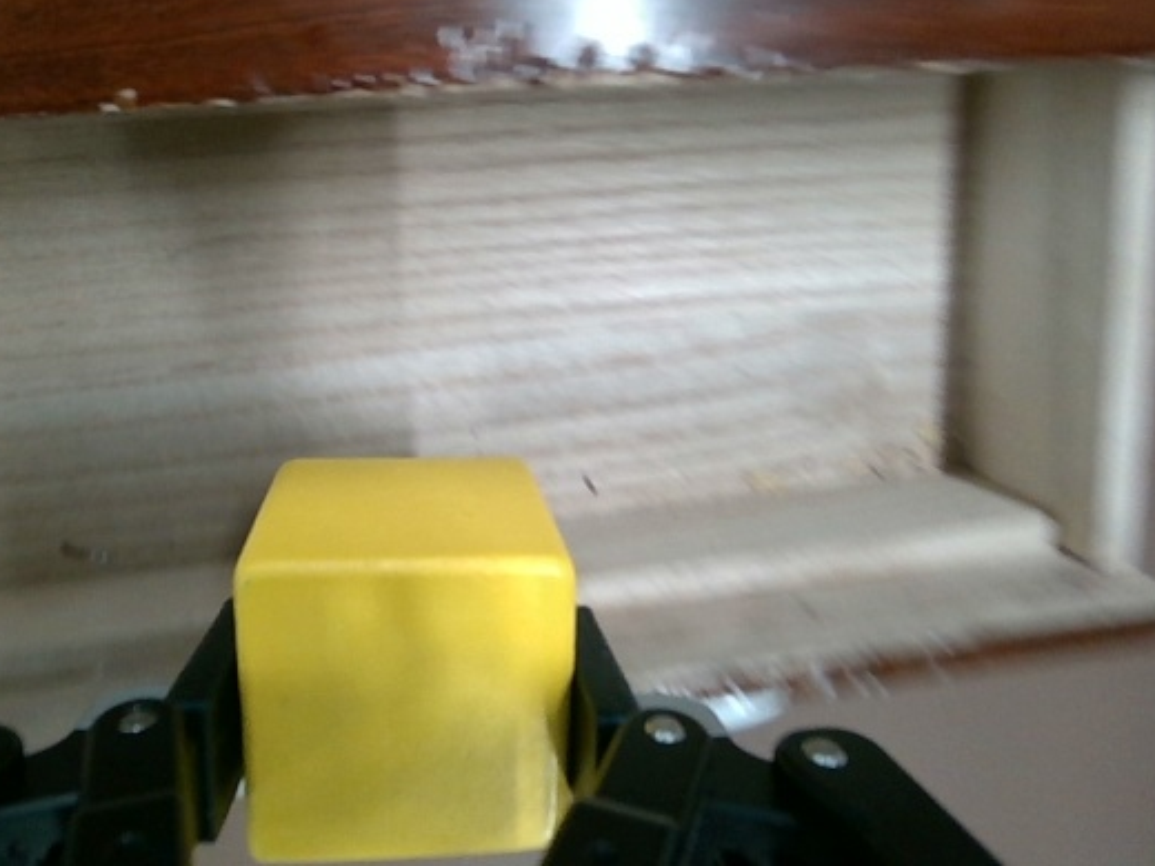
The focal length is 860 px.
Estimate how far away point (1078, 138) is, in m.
0.216
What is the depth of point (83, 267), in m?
0.229
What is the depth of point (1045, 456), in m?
0.236
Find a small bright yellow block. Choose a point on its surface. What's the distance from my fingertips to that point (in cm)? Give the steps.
Where the fingertips would meet: at (417, 649), depth ≈ 16.4 cm
Small bright yellow block: at (403, 587), depth ≈ 12.8 cm
Ahead = object depth − fingertip depth = 12.8 − 16.4 = -3.6 cm
Right of the fingertips ≈ 0.0 cm
Down from the fingertips ≈ -2.2 cm
Distance = √(ahead² + right² + down²) = √((-3.6)² + 0.0² + (-2.2)²) = 4.2 cm
